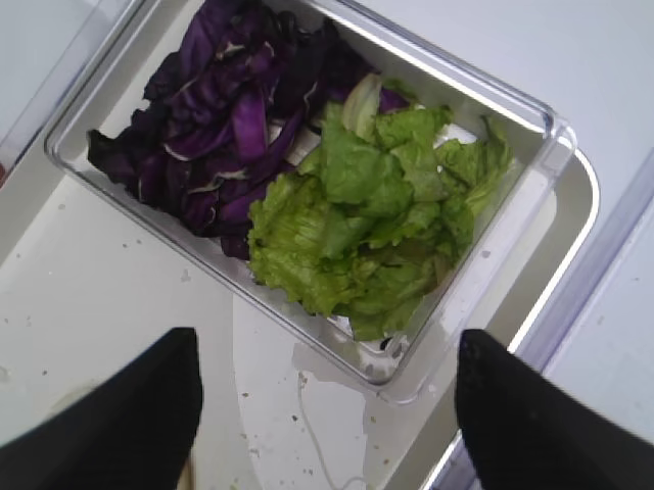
L/R offset from the fingertips to the purple cabbage at (220, 123) - Left 2 inches.
the lettuce at (368, 224) side relative to gripper (left/right) - Right.
approach-axis distance from the gripper tips to the purple cabbage at (220, 123) - 6 inches.
the lettuce at (368, 224) forward distance from tips along the tool axis - 4 inches.
